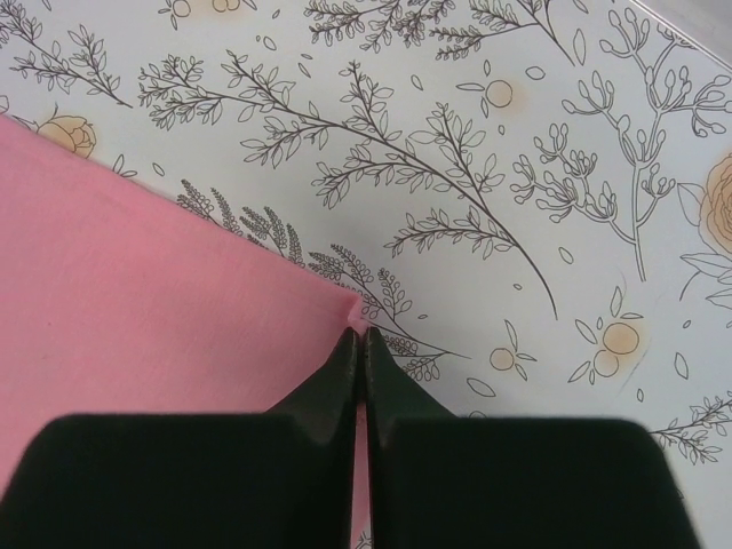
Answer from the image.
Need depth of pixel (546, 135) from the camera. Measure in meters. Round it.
about 0.15 m
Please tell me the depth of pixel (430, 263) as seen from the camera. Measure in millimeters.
about 153 mm
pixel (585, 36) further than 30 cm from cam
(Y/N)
N
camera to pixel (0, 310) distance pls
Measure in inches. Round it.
about 6 in
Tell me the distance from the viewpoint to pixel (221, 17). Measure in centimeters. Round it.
about 15 cm
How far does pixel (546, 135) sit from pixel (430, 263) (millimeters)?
about 58 mm
